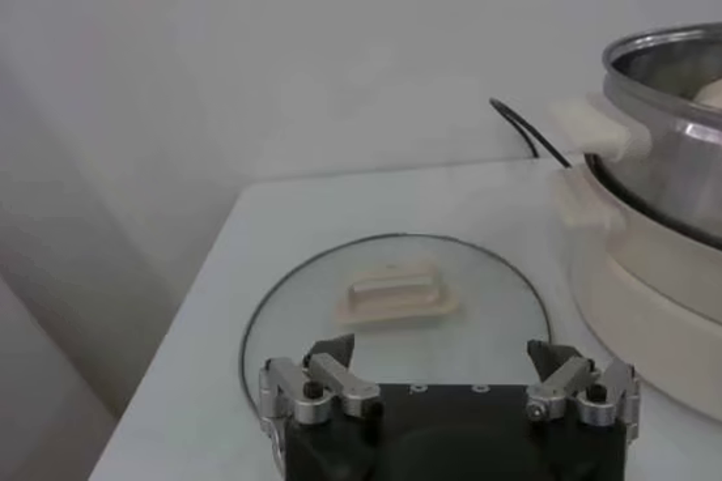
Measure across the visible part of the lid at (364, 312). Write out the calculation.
True size ≈ 27.7 cm
Endpoints: (252, 317), (543, 305)
Size in the image = √((543 − 252)² + (317 − 305)²) = 291 px
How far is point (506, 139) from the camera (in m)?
0.630
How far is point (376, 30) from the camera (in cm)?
53.3
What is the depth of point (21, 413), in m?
0.529
